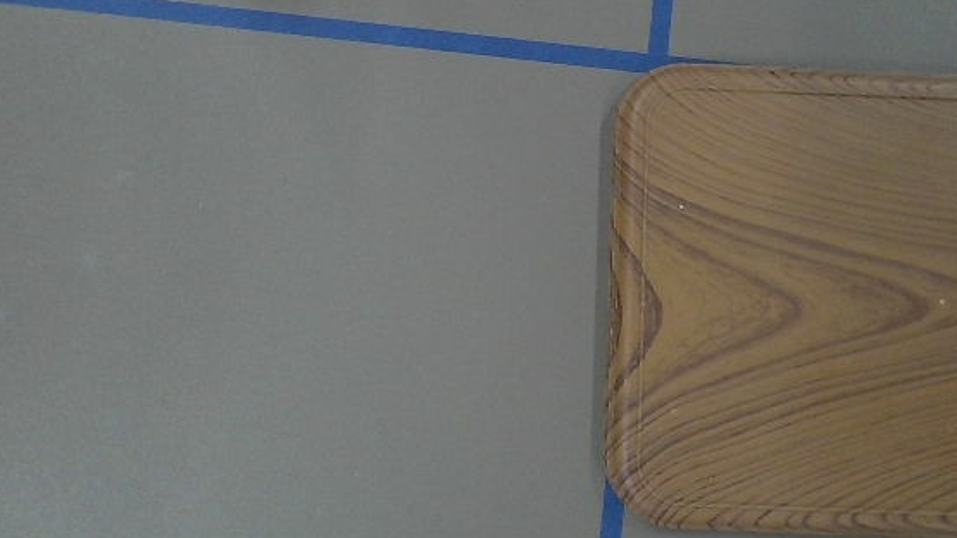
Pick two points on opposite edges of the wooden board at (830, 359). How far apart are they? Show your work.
True span ≈ 21.0 cm
Edges: (826, 532), (838, 75)
Span in pixels = √((838 − 826)² + (532 − 75)²) = 457 px
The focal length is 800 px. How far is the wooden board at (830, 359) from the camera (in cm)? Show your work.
Depth = focal length × true span / span in pixels = 800 × 21.0 / 457 = 36.8 cm
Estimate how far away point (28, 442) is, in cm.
38.0
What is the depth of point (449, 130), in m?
0.391
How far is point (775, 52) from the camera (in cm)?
39.4
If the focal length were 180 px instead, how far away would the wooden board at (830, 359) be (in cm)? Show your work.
Depth = focal length × true span / span in pixels = 180 × 21.0 / 457 = 8.3 cm
